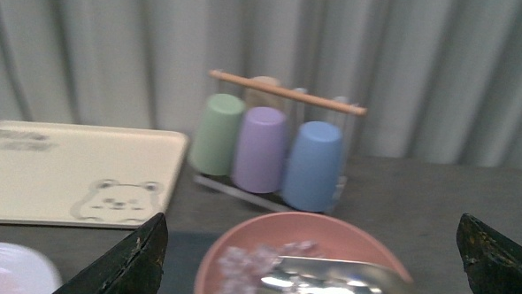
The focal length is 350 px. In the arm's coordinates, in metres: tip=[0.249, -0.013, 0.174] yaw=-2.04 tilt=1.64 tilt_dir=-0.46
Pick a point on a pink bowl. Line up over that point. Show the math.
Pink bowl: at (259, 236)
Going straight down, the gripper lands: below the image
Gap right in the image ≈ -0.006 m
Gap up in the image ≈ 0.226 m
Image right, in the arm's axes = (cos(yaw), sin(yaw)) = (cos(-2.04), sin(-2.04)) = (-0.452, -0.892)
Image up, in the arm's axes = (-sin(yaw), cos(yaw)) = (0.892, -0.452)
Move = gap right × image right + gap up × image up = -0.006 × (-0.452, -0.892) + 0.226 × (0.892, -0.452) = (0.204, -0.097) m
New position = tip + move = (0.249, -0.013) + (0.204, -0.097) = (0.453, -0.110) m
Distance to move = √(0.204² + (-0.097)²) = 0.226 m
Already lined up (within 0.02 m)? 0.226 ≥ 0.02, so no
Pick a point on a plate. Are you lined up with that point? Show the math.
Plate: at (19, 276)
Going straight down, the gripper lands: below the image
Gap right in the image ≈ -0.265 m
Gap up in the image ≈ 0.200 m
Image right, in the arm's axes = (cos(yaw), sin(yaw)) = (cos(-2.04), sin(-2.04)) = (-0.452, -0.892)
Image up, in the arm's axes = (-sin(yaw), cos(yaw)) = (0.892, -0.452)
Move = gap right × image right + gap up × image up = -0.265 × (-0.452, -0.892) + 0.200 × (0.892, -0.452) = (0.298, 0.146) m
New position = tip + move = (0.249, -0.013) + (0.298, 0.146) = (0.547, 0.133) m
Distance to move = √(0.298² + 0.146²) = 0.332 m
Lined up (within 0.02 m)? 0.332 ≥ 0.02, so no
